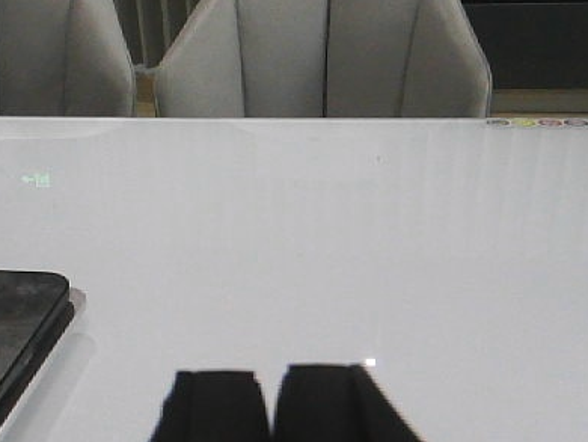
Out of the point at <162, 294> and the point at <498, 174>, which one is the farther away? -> The point at <498, 174>.
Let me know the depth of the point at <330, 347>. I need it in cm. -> 45.4cm.
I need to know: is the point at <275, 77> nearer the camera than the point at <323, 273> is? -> No.
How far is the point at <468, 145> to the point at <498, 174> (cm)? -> 8.1cm.
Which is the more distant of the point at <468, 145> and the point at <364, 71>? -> The point at <364, 71>.
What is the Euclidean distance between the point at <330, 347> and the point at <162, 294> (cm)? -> 12.9cm.
